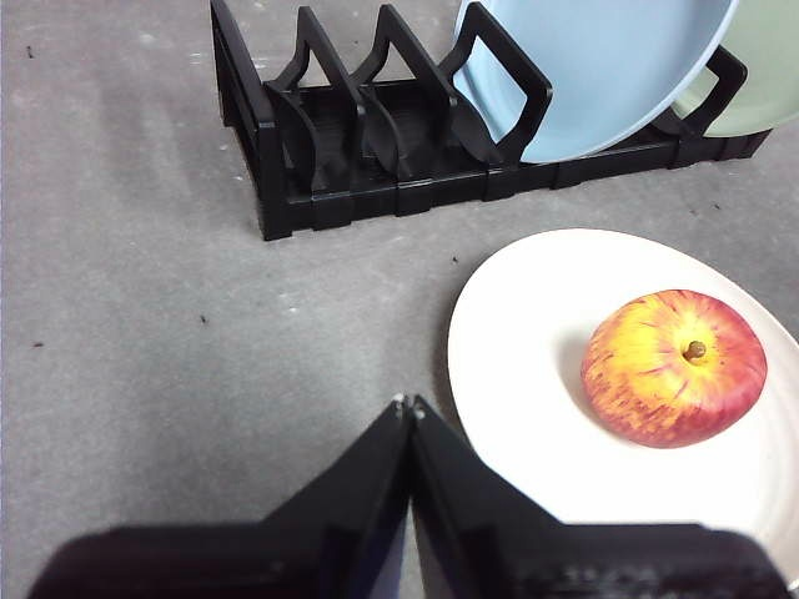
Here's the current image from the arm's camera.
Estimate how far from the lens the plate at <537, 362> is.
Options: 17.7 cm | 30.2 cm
30.2 cm
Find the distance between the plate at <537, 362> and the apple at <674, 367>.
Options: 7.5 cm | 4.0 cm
7.5 cm
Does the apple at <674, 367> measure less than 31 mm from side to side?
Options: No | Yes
No
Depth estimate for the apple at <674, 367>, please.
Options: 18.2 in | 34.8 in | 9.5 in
9.5 in
